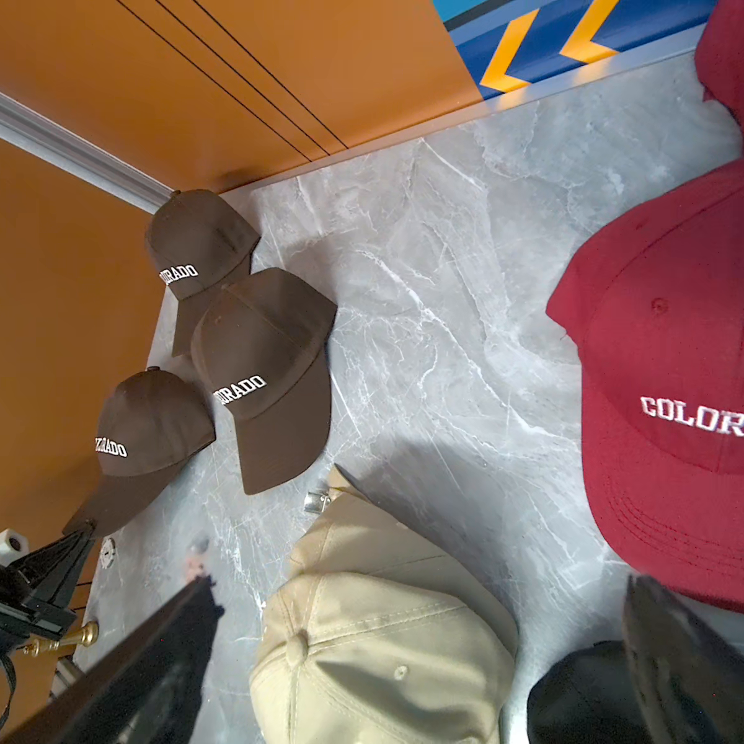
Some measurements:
After mirroring the image horizontally, which of the two has the smaller x coordinate, the brown cap near 261,334 or the beige cap near 385,659? Answer in JSON. Answer: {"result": "the beige cap"}
For the brown cap near 261,334 and the beige cap near 385,659 to be equally far from the camera by moving only the beige cap near 385,659, should the beige cap near 385,659 go toward the camera or away from the camera? Answer in JSON. Answer: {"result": "away from the camera"}
From the camera's view, to catch the brown cap near 261,334 before it topples sideways into the beige cap near 385,659, put the support on its left or right side? Answer in JSON. Answer: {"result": "right"}
Trimming the image upward from its lower edge, which of the brown cap near 261,334 or the beige cap near 385,659 is the first to be trimmed off? Answer in JSON. Answer: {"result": "the beige cap"}
